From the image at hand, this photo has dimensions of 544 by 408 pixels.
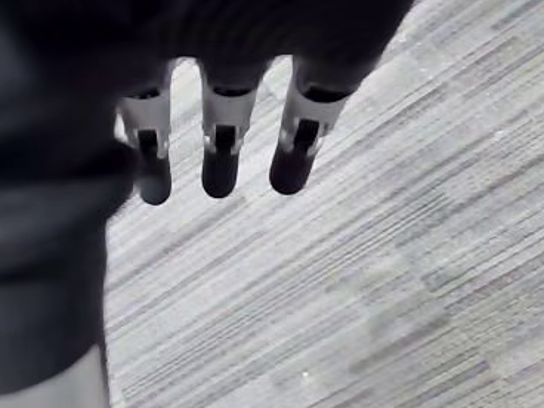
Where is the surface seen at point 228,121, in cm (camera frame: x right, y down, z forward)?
(-1.6, -2.9, 16.3)

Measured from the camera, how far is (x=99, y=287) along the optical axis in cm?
6.0

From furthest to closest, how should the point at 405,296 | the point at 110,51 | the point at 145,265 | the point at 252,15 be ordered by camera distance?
the point at 145,265
the point at 405,296
the point at 252,15
the point at 110,51

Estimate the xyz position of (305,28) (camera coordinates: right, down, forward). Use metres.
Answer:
(0.005, -0.030, 0.082)

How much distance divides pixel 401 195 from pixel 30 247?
647 millimetres

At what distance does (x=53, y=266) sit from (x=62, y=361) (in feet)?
0.046

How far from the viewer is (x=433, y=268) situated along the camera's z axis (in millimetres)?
614

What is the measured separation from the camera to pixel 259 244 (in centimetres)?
66.5

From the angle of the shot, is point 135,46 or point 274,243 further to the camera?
point 274,243

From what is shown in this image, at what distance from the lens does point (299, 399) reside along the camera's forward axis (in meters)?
0.572

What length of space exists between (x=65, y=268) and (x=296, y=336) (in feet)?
1.916

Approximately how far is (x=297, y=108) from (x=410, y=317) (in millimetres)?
501

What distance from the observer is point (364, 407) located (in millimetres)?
561

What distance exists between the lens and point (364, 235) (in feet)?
2.121

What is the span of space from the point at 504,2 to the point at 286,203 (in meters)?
0.420

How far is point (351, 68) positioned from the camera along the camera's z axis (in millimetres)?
108

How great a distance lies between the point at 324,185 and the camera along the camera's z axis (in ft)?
2.243

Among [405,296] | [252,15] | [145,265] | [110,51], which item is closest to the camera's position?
[110,51]

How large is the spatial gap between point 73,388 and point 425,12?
812 millimetres

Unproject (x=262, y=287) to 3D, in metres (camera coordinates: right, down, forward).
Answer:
(-0.012, 0.120, 0.639)

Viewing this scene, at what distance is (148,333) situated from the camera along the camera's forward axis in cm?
64.4

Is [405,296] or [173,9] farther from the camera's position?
[405,296]

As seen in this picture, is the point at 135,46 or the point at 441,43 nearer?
the point at 135,46
